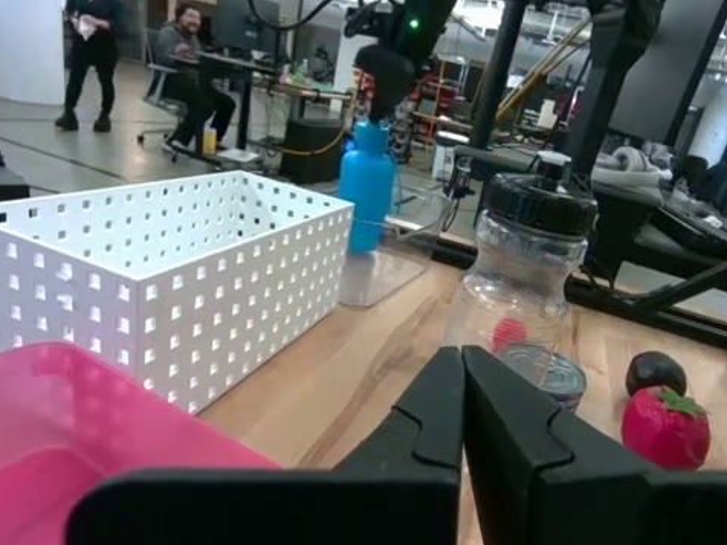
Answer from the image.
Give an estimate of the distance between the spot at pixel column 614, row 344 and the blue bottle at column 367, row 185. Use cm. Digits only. 38.7
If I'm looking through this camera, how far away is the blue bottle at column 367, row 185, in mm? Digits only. 683
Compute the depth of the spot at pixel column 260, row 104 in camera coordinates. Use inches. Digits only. 202.4
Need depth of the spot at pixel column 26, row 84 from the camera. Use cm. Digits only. 458.5
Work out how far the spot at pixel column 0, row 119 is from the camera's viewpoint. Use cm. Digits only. 433.1
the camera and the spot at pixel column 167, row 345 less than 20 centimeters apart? no
